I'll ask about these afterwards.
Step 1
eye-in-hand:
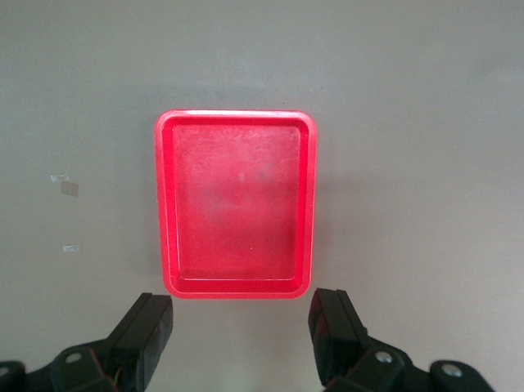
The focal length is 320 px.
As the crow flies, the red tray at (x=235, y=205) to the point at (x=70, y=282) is 348 millimetres.
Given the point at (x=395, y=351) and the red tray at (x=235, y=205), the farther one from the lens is the red tray at (x=235, y=205).
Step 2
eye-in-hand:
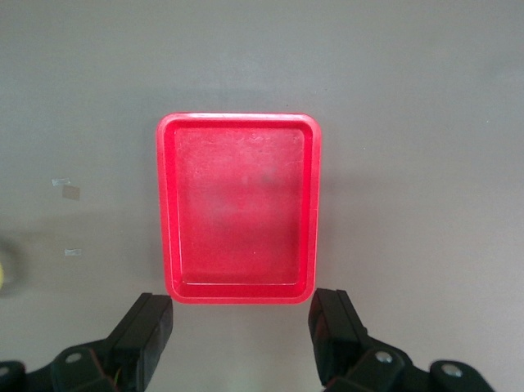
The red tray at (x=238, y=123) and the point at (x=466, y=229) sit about 450 millimetres from each other.
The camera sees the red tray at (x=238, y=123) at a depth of 513 millimetres.
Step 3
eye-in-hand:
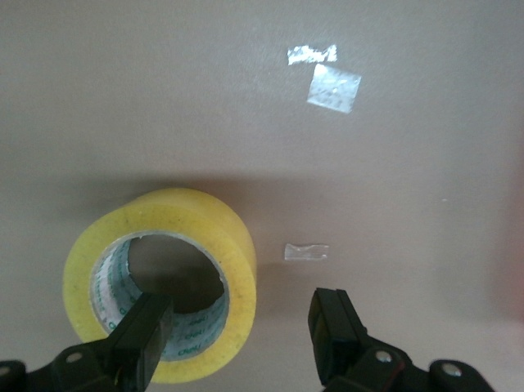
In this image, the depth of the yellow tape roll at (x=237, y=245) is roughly 173 millimetres.
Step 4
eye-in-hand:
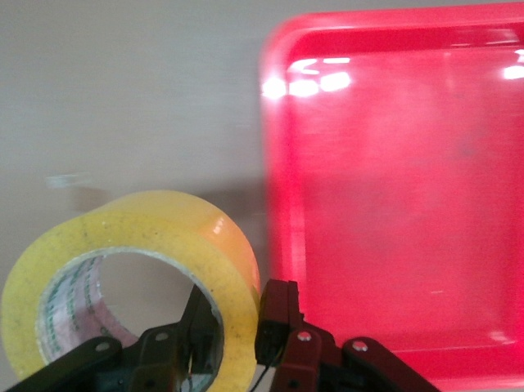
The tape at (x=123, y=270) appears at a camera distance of 298 millimetres.
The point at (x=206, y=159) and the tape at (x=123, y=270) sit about 132 millimetres from each other.
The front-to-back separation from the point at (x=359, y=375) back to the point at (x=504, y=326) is 219 millimetres.
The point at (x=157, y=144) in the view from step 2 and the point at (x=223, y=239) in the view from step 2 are 199 millimetres apart.
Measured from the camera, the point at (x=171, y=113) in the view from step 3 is 202 millimetres away.
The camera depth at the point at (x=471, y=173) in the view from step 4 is 287 millimetres.
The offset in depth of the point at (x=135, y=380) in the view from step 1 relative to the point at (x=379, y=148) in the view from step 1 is -418 millimetres.
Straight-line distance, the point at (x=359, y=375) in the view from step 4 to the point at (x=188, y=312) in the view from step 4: 66 millimetres.
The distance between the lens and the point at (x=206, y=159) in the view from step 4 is 281 millimetres.
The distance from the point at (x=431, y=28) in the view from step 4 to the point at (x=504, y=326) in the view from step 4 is 293 millimetres.
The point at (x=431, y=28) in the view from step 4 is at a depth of 241 millimetres.
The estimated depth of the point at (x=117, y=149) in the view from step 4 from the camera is 279 millimetres.
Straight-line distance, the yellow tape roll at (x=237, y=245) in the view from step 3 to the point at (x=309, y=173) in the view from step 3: 73 millimetres.
